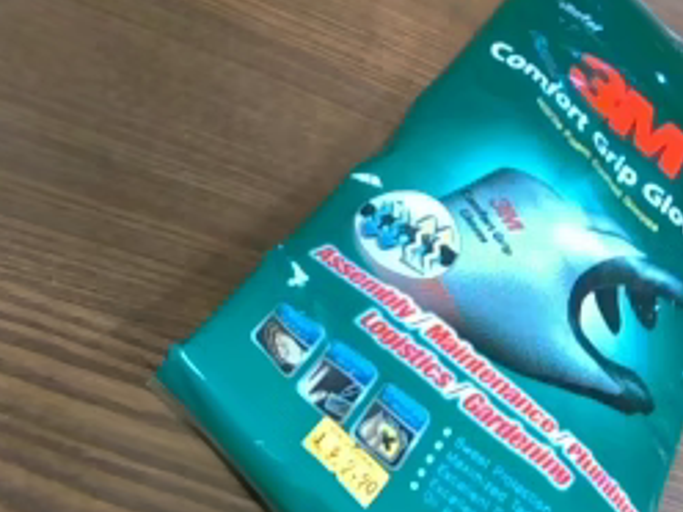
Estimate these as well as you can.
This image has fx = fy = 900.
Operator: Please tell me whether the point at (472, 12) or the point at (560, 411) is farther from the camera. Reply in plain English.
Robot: The point at (472, 12) is farther.
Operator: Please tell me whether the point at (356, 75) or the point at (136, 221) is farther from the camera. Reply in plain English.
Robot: The point at (356, 75) is farther.
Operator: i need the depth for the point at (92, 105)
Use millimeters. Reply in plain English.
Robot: About 261 millimetres from the camera.
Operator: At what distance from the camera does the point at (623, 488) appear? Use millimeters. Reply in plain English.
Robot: That's 259 millimetres.
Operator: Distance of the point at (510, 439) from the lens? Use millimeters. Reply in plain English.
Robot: Around 244 millimetres.
